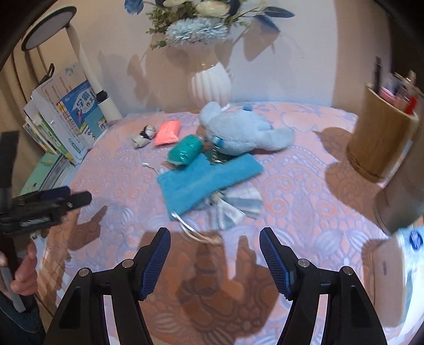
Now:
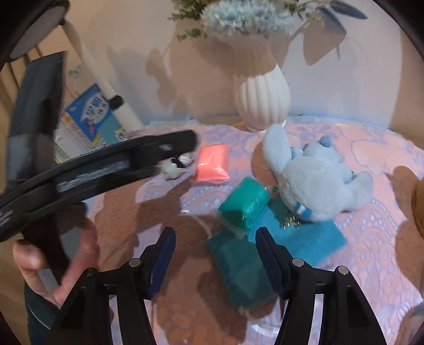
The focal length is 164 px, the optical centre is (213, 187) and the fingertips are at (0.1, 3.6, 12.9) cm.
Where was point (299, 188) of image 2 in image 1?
[213, 126]
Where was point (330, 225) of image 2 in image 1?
[247, 157]
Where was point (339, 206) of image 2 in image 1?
[249, 139]
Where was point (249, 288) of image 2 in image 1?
[182, 201]
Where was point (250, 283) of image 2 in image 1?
[183, 197]
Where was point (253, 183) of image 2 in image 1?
[190, 136]
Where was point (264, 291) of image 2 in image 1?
[191, 201]
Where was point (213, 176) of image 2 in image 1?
[167, 139]
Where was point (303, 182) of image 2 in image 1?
[215, 122]
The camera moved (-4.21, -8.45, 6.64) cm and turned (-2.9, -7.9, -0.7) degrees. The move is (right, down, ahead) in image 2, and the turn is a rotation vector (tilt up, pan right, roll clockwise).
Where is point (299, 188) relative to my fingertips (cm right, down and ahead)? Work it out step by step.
Same point in image 1: (213, 126)
Lens distortion: large, but it mostly cancels out here
Without the rotation = (213, 126) rotated by (2.9, 7.9, 0.7) degrees = (237, 116)
Disparity in y = 116 - 188 = -72 px
Pixels from centre = 116 - 187 = -71 px
Depth = (focal length · move down - pixels from centre · move ahead) / disparity = (164 · (-8.45) - (-71) · 6.64) / (-72) = (-1385.8 - (-471.44)) / (-72) = -914.36 / (-72) = 12.7 cm
Right of the camera ≈ 7.3 cm
Down from the camera ≈ 0.0 cm
Offset = (right, down, depth) - fingertips = (7.3, 0.0, 12.7) - (0.1, 3.6, 12.9) = (7.2, -3.6, -0.2) cm
Between the fingers? no
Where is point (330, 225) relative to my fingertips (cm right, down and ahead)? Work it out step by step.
Same point in image 1: (247, 157)
Lens distortion: too large to triangulate
Estimated depth ≈ 12.7 cm
Right of the camera ≈ 11.5 cm
Down from the camera ≈ 3.7 cm
Offset = (right, down, depth) - fingertips = (11.5, 3.7, 12.7) - (0.1, 3.6, 12.9) = (11.4, 0.1, -0.2) cm
Between the fingers? no
